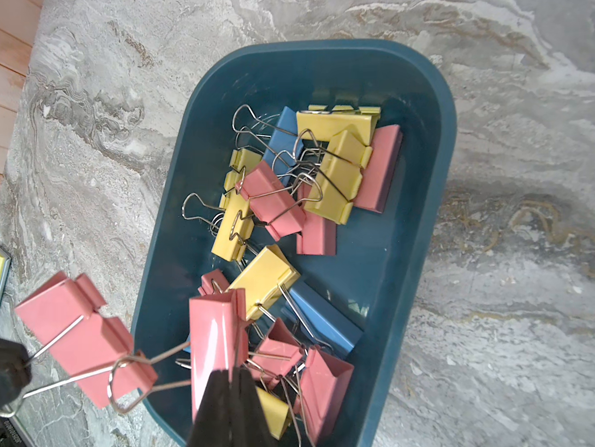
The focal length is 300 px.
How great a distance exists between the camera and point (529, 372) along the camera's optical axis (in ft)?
0.633

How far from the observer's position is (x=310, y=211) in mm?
210

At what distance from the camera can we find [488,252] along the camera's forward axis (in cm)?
20.3

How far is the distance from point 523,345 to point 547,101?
0.126m

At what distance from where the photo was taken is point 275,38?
26.2 cm

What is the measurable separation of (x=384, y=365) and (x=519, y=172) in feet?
0.433

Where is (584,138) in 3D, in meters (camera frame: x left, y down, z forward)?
(-0.146, -0.042, 0.195)

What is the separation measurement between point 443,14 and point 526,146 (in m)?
0.096

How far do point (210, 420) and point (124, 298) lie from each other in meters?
0.286

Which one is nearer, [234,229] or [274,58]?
[274,58]

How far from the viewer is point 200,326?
0.351ft

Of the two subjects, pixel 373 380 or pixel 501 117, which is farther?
pixel 501 117

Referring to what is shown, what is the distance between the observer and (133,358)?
10.1cm

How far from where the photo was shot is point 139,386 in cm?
10.1

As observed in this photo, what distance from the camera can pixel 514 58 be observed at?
20.7 centimetres

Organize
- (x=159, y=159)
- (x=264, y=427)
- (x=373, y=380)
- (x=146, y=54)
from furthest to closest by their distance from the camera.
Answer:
1. (x=146, y=54)
2. (x=159, y=159)
3. (x=373, y=380)
4. (x=264, y=427)

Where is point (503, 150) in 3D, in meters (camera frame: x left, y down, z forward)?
(-0.116, -0.040, 0.205)

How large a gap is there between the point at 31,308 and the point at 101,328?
25 mm

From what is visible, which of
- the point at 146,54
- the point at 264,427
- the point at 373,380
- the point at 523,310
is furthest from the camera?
the point at 146,54

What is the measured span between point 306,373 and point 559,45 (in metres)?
0.231

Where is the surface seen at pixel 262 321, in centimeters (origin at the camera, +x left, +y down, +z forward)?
(3.0, 7.2, 23.8)

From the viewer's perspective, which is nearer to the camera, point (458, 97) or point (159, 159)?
point (458, 97)

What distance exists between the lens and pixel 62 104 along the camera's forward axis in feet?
1.217
